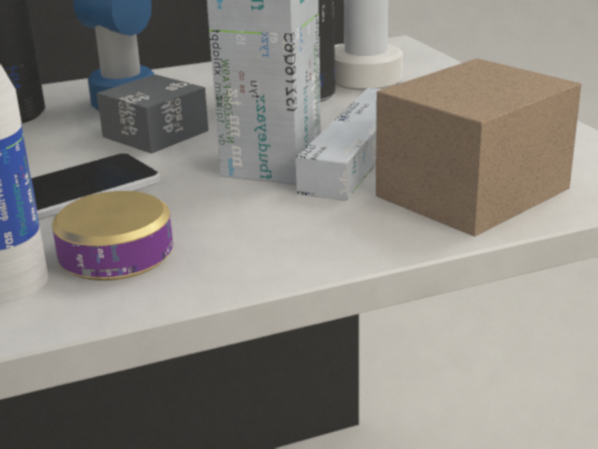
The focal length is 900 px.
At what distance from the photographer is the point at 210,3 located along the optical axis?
0.73 metres

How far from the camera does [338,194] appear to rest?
2.443 ft

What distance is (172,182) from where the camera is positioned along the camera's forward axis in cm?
79.0

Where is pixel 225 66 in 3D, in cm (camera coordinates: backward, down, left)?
(-75.0, -13.1, 6.1)

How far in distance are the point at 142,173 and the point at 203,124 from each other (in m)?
0.12

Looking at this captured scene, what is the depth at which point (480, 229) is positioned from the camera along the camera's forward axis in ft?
2.24

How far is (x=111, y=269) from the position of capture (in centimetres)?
63.1

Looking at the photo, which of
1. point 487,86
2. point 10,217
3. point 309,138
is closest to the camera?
point 10,217

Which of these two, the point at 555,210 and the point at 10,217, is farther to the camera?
the point at 555,210

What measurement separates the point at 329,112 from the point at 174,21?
1.382 feet

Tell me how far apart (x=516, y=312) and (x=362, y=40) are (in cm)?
120.6

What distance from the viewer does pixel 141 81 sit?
0.90 m

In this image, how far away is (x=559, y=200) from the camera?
0.73 m

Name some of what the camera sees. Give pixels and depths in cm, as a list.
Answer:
- can (112, 235): 62.5 cm
- box (153, 112): 84.0 cm

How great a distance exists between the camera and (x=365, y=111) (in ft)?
2.75

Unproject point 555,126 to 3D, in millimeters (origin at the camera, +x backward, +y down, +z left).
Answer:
(-707, -76, -201)

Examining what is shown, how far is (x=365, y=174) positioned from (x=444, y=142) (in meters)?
0.12

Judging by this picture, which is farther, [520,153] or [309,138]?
[309,138]
